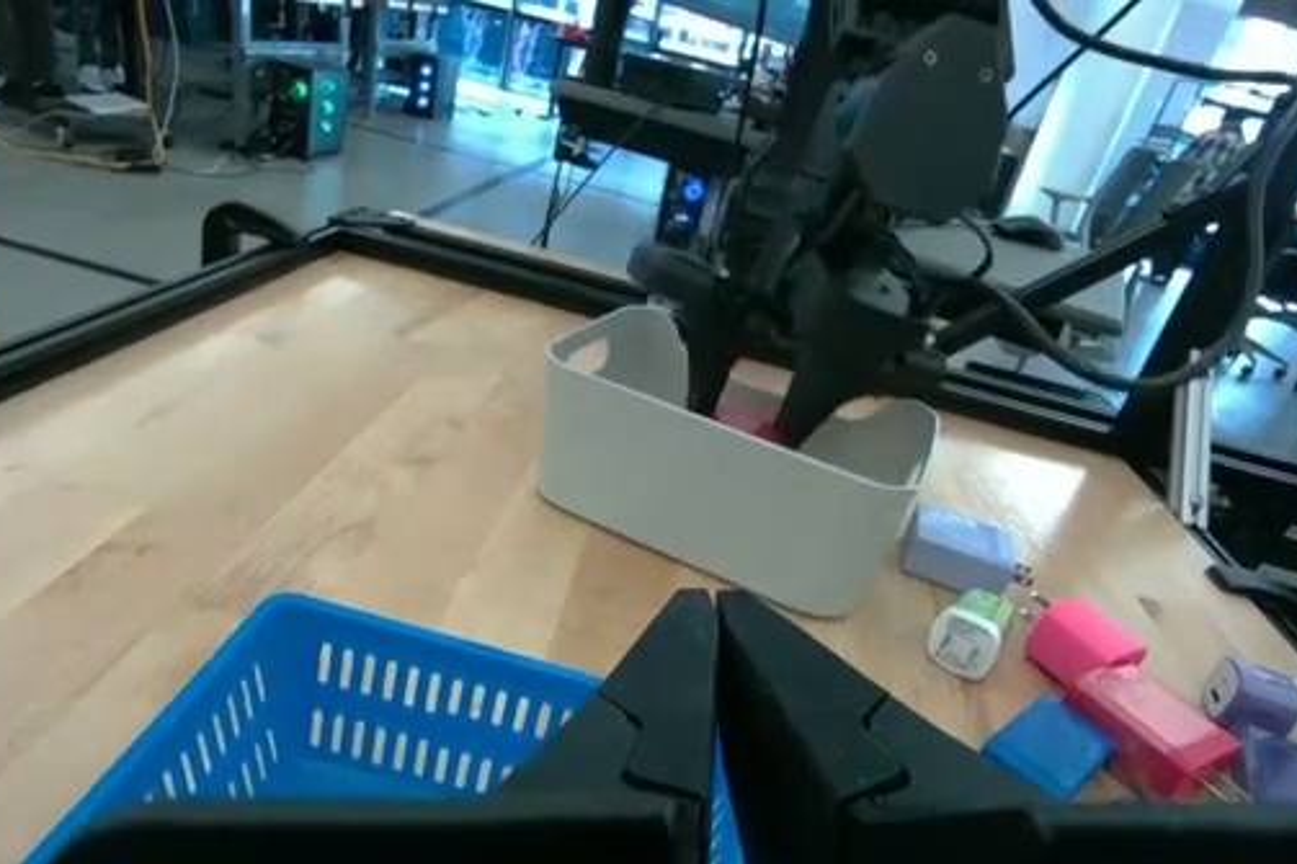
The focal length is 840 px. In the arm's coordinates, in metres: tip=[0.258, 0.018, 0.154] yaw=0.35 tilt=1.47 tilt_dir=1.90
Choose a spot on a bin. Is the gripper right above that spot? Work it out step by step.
Bin: pixel (702, 478)
Spot straight below the gripper: below the image
Offset right in the image ≈ 0.046 m
Offset up in the image ≈ 0.279 m
Image right, in the arm's axes = (cos(yaw), sin(yaw)) = (cos(0.35), sin(0.35)) = (0.939, 0.343)
Image up, in the arm's axes = (-sin(yaw), cos(yaw)) = (-0.343, 0.939)
Move = offset right × image right + offset up × image up = 0.046 × (0.939, 0.343) + 0.279 × (-0.343, 0.939) = (-0.053, 0.278) m
New position = tip + move = (0.258, 0.018) + (-0.053, 0.278) = (0.205, 0.296) m
Length of the move = √((-0.053)² + 0.278²) = 0.283 m
Lined up (within 0.02 m)? 0.283 ≥ 0.02, so no
